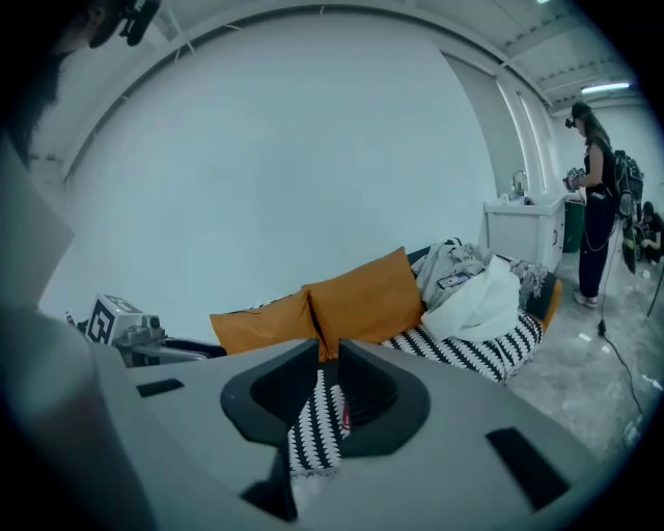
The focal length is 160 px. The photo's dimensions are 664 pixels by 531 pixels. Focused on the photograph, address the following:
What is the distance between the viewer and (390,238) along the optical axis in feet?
2.577

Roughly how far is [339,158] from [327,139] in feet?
0.374

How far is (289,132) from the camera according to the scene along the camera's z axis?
0.611m

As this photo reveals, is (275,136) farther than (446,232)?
No

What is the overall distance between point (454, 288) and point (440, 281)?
0.353 ft

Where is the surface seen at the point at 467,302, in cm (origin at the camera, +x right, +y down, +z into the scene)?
(49.4, 14.7, 46.6)

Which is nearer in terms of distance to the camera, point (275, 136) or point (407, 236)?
point (275, 136)

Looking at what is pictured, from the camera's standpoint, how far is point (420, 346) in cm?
54.7

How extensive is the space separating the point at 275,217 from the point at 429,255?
79.1 centimetres

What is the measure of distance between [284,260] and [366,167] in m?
0.610

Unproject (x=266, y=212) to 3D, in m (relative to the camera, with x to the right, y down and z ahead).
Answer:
(-0.309, -0.233, 0.674)

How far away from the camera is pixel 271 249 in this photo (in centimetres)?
71.0

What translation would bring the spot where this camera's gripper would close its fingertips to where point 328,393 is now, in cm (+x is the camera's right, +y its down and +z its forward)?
(-1.1, 42.9, 37.3)

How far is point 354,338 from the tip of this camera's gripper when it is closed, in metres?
0.594

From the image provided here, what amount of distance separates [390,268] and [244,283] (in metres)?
0.708

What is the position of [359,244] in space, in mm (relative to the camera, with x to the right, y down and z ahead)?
(130, -91, 767)

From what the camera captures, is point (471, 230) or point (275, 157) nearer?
point (275, 157)

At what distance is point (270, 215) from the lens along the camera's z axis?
68.0 centimetres

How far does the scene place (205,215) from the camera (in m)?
0.629

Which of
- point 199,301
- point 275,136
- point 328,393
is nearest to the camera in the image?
point 328,393

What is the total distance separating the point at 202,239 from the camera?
64.8 cm

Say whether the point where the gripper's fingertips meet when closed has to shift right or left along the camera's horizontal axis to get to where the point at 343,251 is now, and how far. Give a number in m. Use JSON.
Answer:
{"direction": "right", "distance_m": 0.060}

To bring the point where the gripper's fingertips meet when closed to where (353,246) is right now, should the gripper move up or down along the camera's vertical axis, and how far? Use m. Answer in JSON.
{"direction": "up", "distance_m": 0.133}

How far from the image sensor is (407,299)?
65.4 centimetres

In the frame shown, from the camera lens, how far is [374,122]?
2.149 feet

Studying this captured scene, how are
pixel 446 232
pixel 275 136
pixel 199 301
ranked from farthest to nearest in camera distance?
pixel 446 232, pixel 199 301, pixel 275 136

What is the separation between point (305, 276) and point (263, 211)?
36.9cm
